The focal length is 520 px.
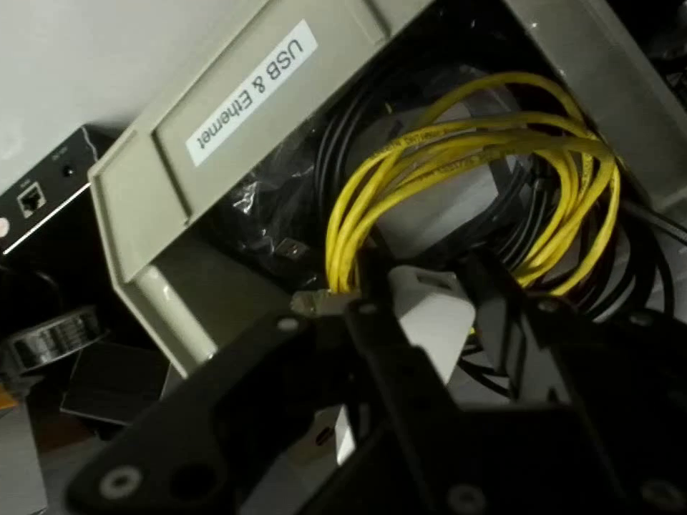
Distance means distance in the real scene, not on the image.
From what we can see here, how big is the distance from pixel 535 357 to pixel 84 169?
22.8 centimetres

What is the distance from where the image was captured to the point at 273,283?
280 mm

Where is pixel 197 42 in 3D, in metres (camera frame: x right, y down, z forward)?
(-0.069, -0.102, 0.249)

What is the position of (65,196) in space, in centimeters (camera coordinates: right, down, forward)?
(-13.6, -3.0, 25.8)

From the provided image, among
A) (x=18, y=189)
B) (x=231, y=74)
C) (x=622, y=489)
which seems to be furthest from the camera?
(x=18, y=189)

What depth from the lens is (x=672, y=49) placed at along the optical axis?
187 mm

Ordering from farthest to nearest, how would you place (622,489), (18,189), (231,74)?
(18,189) > (231,74) > (622,489)

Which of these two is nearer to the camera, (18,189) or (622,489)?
(622,489)

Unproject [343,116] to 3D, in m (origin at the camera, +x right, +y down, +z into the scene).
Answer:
(0.000, -0.065, 0.243)

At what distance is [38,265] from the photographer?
29.2 centimetres

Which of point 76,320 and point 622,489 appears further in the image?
point 76,320

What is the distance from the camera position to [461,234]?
285mm

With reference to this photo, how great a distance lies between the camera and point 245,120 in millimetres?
194

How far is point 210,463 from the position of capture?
7.9 cm

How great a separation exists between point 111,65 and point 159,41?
0.079 feet

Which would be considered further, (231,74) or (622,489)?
(231,74)

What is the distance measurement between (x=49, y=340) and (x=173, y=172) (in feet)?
0.50

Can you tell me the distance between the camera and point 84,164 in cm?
25.4

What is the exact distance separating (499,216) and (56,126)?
0.22 m

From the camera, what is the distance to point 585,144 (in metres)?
0.21

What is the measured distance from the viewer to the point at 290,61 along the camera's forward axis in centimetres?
18.5

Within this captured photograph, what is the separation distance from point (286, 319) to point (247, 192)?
0.14m

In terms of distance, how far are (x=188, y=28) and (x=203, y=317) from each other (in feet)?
0.43
